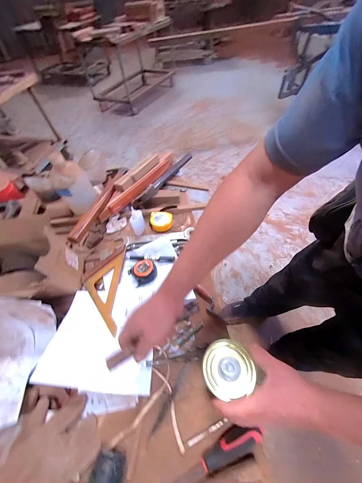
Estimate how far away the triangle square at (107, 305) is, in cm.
50.4
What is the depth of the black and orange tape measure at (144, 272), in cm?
52.8
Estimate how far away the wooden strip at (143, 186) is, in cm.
67.8
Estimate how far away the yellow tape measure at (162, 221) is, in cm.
63.6
